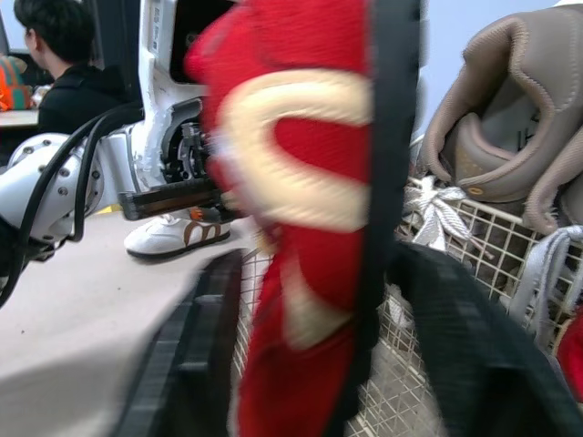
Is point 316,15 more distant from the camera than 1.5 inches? Yep
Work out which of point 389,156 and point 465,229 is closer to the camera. Should be point 389,156.
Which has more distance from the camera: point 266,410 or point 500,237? It would be point 500,237.
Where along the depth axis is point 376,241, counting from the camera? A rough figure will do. Somewhere near 3 inches.
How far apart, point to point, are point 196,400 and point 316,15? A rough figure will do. Around 3 inches, point to point.
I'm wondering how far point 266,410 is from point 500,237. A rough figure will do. I'd say 7 inches.
